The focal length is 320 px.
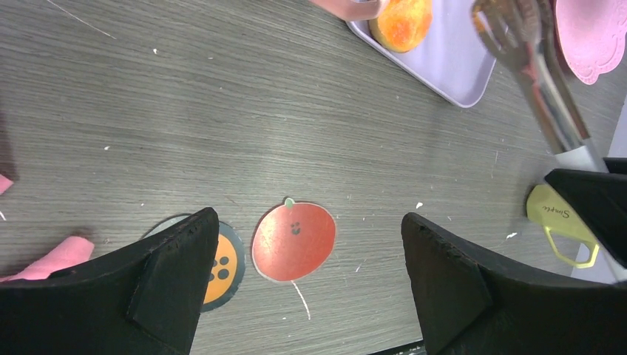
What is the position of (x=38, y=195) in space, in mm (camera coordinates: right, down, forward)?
(-174, 10, 200)

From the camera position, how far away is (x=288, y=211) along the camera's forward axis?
292mm

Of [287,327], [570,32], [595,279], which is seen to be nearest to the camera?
[287,327]

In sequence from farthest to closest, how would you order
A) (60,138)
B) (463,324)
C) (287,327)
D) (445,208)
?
(445,208), (287,327), (60,138), (463,324)

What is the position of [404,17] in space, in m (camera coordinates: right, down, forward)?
(0.076, -0.135, 0.265)

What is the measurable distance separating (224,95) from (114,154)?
0.09 meters

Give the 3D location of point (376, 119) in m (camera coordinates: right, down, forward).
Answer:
(0.064, -0.060, 0.321)

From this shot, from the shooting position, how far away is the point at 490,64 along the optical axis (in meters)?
0.37

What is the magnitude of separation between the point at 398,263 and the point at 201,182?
25.2 centimetres

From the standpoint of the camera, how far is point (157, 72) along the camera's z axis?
21.8cm

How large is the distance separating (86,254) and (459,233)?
41.4cm

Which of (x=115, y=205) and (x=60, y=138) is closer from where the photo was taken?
(x=60, y=138)

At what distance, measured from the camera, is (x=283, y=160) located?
27.9 cm

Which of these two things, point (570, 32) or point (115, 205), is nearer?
point (115, 205)

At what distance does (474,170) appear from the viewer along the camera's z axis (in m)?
0.42

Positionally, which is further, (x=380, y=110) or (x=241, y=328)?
(x=380, y=110)

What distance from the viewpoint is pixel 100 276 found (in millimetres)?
71

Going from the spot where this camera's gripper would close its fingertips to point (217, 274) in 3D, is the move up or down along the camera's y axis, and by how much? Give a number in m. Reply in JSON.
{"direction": "down", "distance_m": 0.063}

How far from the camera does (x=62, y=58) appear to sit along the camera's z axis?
7.54 inches

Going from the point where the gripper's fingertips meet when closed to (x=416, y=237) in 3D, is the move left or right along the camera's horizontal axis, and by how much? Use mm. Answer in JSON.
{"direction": "right", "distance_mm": 43}

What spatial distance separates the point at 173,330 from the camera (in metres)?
0.10

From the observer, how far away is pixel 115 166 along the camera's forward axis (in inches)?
8.55

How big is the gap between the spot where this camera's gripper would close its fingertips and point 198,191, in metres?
0.13

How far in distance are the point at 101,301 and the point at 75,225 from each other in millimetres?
185

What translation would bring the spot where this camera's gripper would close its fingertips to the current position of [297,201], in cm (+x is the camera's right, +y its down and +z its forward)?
(-1.2, 0.2, 14.6)

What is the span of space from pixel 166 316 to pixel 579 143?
30.5 cm

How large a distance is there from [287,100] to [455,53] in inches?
8.31
